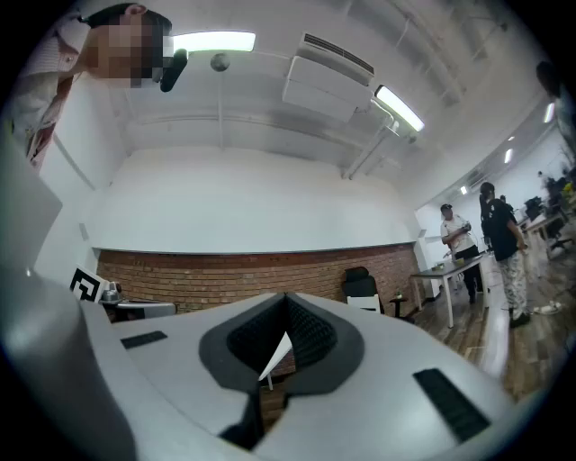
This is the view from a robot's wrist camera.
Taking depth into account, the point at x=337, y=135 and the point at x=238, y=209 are 2.04 m apart.
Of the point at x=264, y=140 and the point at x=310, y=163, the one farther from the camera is the point at x=310, y=163.
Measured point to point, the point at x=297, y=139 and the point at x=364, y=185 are 1.59 m apart.
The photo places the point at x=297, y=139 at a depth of 1.88 m.
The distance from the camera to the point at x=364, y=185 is 2.45 m.
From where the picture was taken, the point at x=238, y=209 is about 1.47 m away.
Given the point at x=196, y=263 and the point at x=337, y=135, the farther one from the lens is the point at x=337, y=135.
